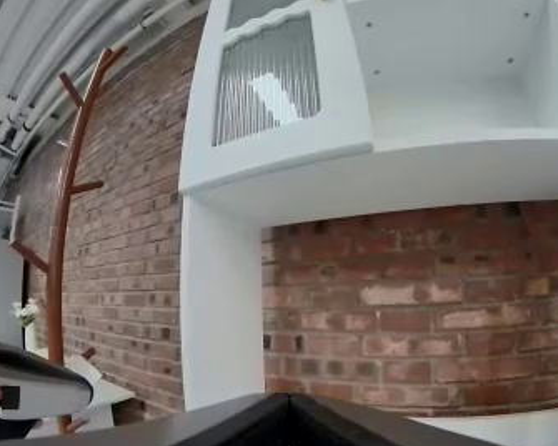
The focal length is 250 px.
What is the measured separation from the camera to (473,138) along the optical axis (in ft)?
0.814

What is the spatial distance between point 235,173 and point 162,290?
63.4 cm

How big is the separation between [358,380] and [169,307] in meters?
0.632

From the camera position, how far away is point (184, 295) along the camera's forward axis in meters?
0.366

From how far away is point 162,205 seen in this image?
0.901 meters

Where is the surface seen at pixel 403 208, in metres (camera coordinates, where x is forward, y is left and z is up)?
(0.480, -0.251, 0.034)

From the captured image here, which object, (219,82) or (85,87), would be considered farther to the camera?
(85,87)

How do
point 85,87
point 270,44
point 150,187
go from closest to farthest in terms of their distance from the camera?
point 270,44
point 150,187
point 85,87

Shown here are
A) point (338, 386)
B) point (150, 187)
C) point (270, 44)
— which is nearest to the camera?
point (270, 44)

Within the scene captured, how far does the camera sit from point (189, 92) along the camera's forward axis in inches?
39.96

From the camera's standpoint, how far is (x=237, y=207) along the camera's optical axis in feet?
1.560

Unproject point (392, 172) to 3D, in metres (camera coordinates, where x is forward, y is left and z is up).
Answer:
(0.337, -0.157, 0.075)

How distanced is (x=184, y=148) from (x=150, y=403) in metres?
0.885

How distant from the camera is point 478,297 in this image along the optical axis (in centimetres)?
43.3

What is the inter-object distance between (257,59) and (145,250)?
29.96 inches

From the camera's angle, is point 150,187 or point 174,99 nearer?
point 150,187

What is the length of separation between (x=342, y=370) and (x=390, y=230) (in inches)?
13.71

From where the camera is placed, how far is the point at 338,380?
0.505 metres

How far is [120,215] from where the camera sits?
3.332 ft

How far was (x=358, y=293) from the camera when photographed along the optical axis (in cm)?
54.4

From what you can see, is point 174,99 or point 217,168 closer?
point 217,168

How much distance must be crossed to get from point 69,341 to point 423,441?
1.646 m

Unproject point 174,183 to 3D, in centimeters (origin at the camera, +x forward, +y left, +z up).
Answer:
(89.9, 38.1, 15.0)
